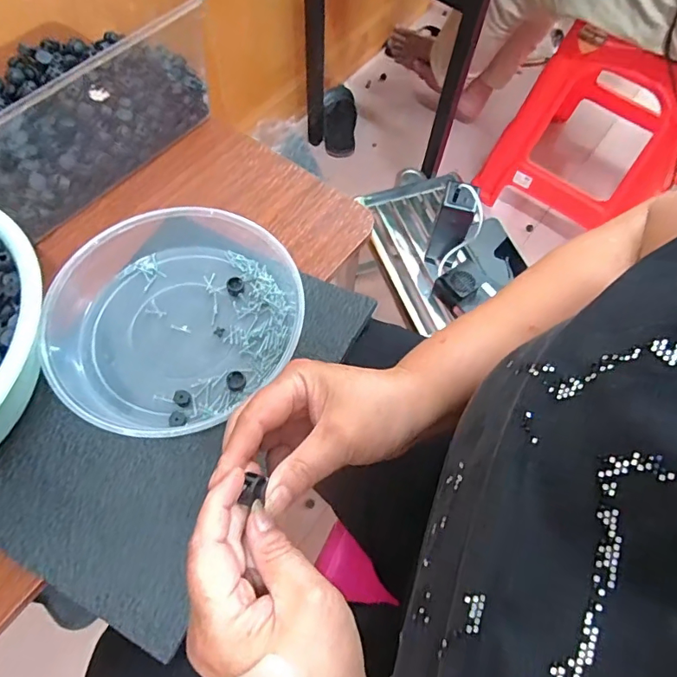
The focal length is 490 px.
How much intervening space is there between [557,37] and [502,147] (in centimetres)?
89.0

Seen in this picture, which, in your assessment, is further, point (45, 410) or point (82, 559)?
point (45, 410)

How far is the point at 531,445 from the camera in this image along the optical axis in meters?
0.199

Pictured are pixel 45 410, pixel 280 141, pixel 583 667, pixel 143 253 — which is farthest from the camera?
pixel 280 141

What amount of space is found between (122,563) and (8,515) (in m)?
0.108

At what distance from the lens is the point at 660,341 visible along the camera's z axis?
188mm

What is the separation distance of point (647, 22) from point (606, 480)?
43.51 inches

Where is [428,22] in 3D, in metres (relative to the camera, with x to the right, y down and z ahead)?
(0.320, -1.115, 1.738)

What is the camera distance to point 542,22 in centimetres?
119.8

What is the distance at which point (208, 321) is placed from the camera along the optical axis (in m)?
0.482

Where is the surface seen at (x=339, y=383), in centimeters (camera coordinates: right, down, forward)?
(0.1, 2.7, 29.1)

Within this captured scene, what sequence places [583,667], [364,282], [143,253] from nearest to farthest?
[583,667], [143,253], [364,282]

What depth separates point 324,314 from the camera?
0.479m

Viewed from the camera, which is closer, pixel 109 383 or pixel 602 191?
pixel 109 383

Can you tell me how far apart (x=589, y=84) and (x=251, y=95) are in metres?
1.003

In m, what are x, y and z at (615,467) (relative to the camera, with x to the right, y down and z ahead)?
(0.099, 0.046, 0.176)

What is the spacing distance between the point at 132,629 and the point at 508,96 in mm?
2022

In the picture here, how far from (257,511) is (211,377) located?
20.9 cm

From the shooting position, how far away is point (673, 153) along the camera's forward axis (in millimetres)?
1041

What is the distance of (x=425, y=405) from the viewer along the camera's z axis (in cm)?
29.8

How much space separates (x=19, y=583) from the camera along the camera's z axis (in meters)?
0.389

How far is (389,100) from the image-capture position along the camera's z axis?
1584 mm

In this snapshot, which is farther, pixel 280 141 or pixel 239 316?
pixel 280 141
